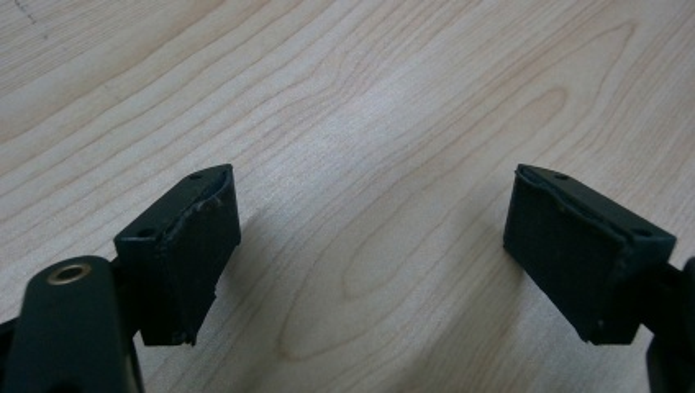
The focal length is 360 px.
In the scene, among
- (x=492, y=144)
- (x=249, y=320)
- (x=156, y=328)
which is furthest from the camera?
(x=492, y=144)

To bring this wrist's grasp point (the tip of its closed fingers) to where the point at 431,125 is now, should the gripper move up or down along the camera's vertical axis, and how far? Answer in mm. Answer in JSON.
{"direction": "up", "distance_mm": 30}

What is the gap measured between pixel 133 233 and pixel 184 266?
0.01 m

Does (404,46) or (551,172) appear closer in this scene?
(551,172)

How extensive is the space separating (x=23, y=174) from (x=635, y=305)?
0.16m

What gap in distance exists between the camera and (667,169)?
0.11m

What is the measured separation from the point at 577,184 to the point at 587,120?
0.06m

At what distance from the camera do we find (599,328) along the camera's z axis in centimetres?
6.7

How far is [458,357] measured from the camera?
0.293 ft

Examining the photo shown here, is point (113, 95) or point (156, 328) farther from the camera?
point (113, 95)

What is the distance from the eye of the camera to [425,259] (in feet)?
0.33

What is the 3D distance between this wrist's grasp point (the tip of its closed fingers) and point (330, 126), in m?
0.03

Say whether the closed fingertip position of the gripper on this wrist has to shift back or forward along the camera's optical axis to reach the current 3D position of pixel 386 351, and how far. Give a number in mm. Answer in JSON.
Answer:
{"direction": "back", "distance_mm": 23}

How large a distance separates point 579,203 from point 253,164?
0.285 ft

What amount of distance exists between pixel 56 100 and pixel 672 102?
213 millimetres

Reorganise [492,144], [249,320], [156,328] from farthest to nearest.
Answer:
[492,144] > [249,320] > [156,328]

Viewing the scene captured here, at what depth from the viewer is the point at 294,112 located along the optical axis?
0.12 m

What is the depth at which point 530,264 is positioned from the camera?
8.7 centimetres

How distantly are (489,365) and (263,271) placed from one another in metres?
0.06

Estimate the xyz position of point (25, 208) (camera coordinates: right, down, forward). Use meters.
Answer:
(-0.096, 0.004, 0.106)

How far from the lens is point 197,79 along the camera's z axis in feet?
0.41

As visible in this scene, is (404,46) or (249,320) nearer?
(249,320)

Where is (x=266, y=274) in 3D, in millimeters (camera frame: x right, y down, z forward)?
(-22, 22, 98)

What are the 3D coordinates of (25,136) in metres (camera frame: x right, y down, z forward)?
(-0.105, -0.019, 0.116)

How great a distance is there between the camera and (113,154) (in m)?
0.11

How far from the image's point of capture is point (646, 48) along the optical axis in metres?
0.13

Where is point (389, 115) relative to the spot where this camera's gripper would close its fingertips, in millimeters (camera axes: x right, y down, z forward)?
(4, -34, 7)
